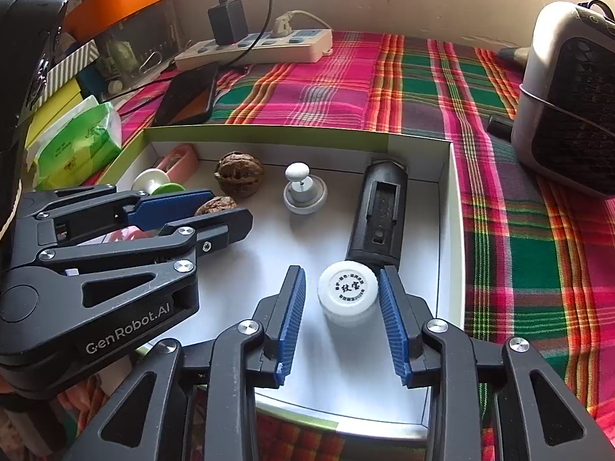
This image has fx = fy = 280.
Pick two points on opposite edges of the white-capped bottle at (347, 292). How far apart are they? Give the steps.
Physical size: about 3.0 cm
Edge pixels: (344, 326), (350, 260)
Size in the image = sqrt((350 - 344)^2 + (326 - 260)^2) = 66 px
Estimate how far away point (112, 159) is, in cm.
22.7
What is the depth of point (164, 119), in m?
0.24
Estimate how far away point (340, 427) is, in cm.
6.7
